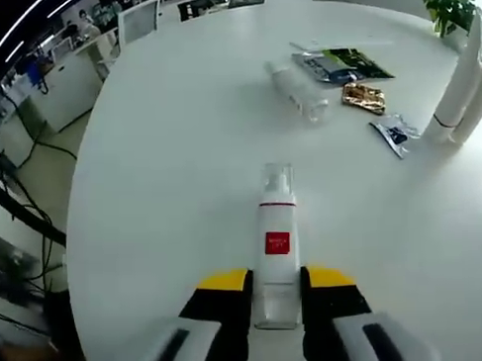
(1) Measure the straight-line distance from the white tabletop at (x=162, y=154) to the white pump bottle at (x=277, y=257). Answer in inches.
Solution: 7.1
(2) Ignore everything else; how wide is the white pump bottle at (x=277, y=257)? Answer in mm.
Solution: 23
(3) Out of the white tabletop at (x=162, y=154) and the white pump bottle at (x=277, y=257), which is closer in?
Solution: white pump bottle
